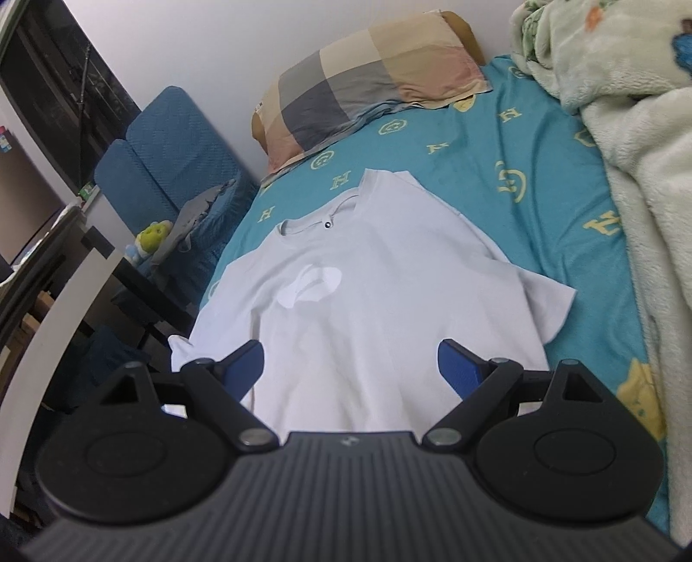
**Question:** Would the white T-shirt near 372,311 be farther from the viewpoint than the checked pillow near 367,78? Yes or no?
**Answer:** No.

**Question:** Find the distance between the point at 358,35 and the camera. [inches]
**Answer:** 31.7

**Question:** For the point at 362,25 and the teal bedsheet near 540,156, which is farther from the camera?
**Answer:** point at 362,25

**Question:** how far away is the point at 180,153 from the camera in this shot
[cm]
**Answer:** 116.3

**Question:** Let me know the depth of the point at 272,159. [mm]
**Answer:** 930

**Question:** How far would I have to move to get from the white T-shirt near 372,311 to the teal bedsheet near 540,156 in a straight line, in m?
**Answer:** 0.325

